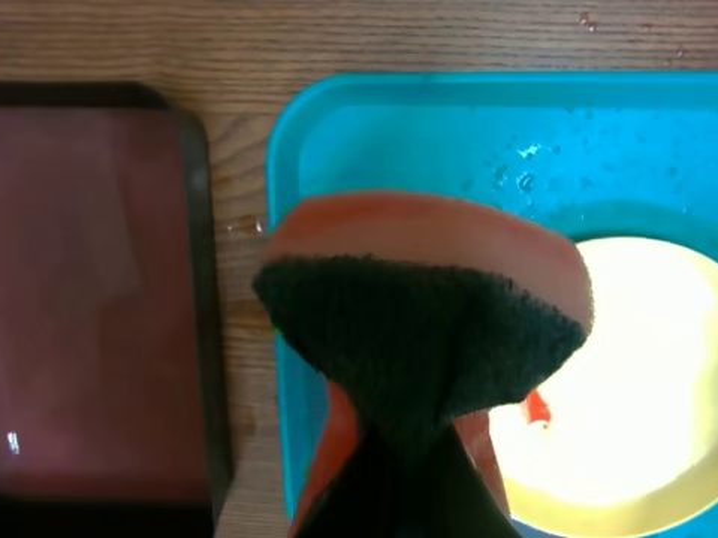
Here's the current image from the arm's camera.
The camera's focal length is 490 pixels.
Work out how far the orange sponge located at 422,316 is from the surface at 515,456.

The segment joining the orange sponge located at 422,316 and the surface at 515,456 has a length of 260 mm.

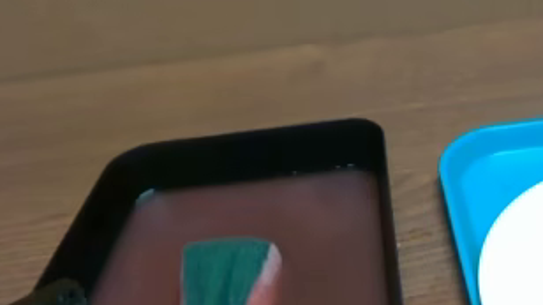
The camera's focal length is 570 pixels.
Work out how far the surface at 2,224 is from the surface at 464,78.

The segment joining the surface at 2,224 and the surface at 464,78 has a length of 375 mm.

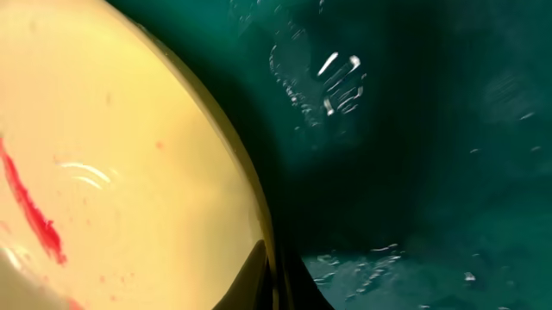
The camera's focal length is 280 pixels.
Work out how far the surface at 235,152 is from the plate located at 113,164.

The segment joining the surface at 235,152 and the plate located at 113,164 has a length of 59 mm.

